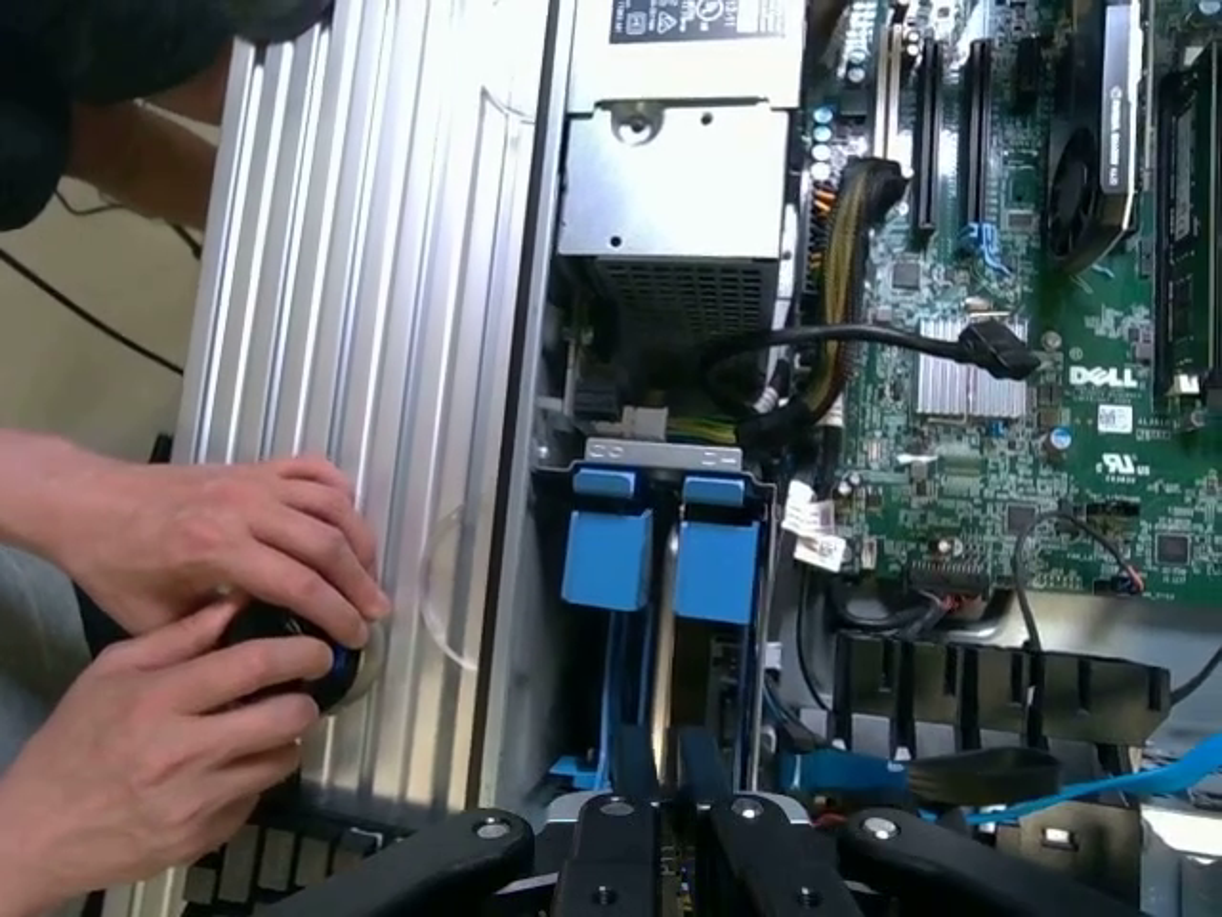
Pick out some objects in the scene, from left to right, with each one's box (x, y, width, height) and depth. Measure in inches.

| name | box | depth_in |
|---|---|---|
| black cable connector | [735, 397, 80, 56] | 10.8 |
| green motherboard | [811, 0, 411, 606] | 13.0 |
| black cable connector | [840, 157, 69, 70] | 10.8 |
| silver heatsink | [916, 319, 113, 99] | 12.7 |
| black cable connector | [959, 319, 82, 61] | 10.1 |

